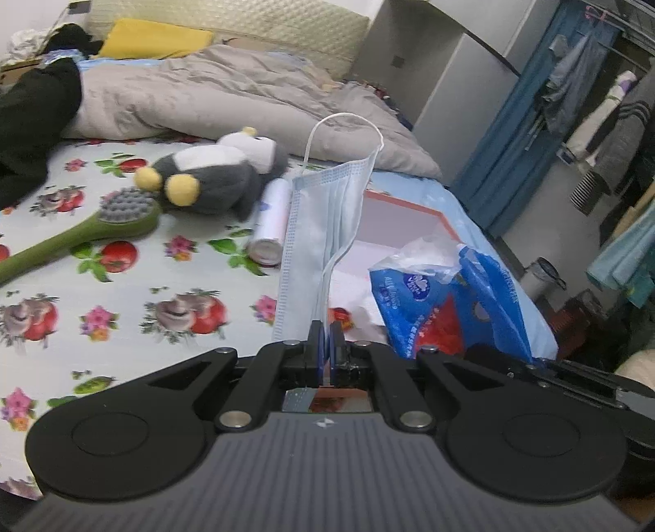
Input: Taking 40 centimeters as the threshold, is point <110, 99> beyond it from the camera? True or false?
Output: true
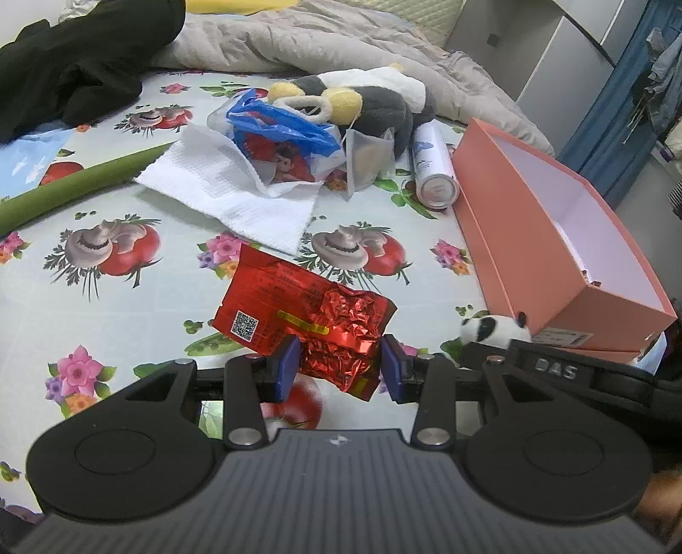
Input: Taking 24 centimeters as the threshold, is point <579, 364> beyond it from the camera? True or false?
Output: false
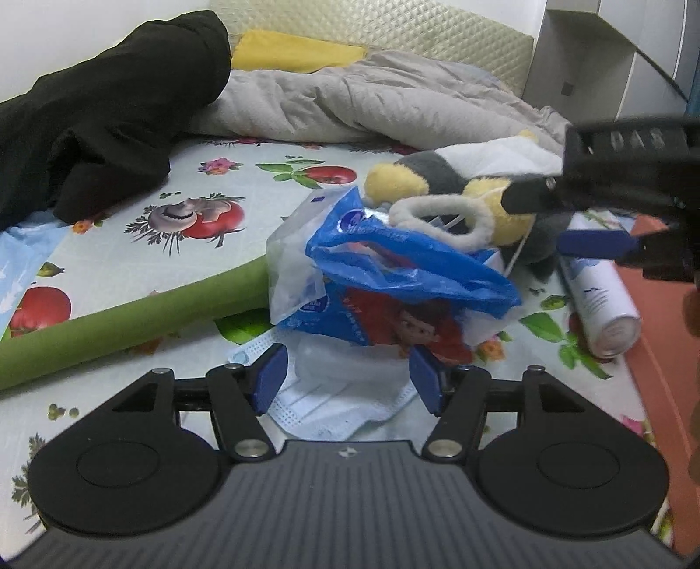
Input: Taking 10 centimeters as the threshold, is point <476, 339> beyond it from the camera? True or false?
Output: true
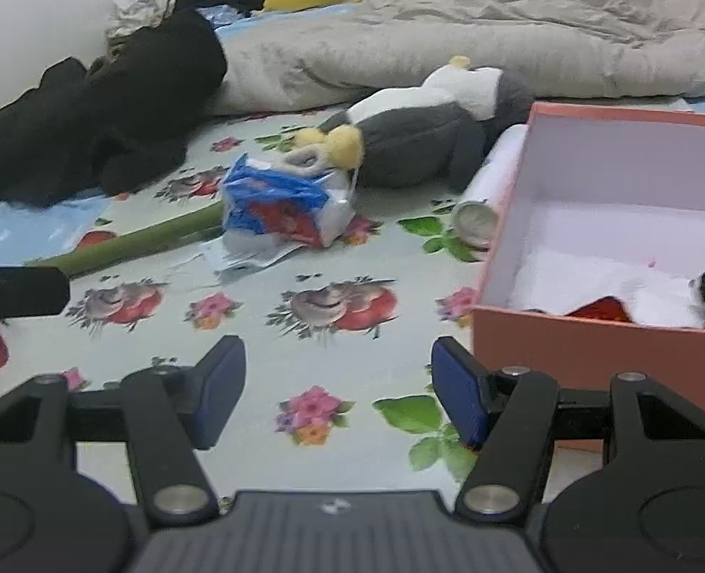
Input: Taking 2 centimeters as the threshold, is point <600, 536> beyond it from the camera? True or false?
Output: true
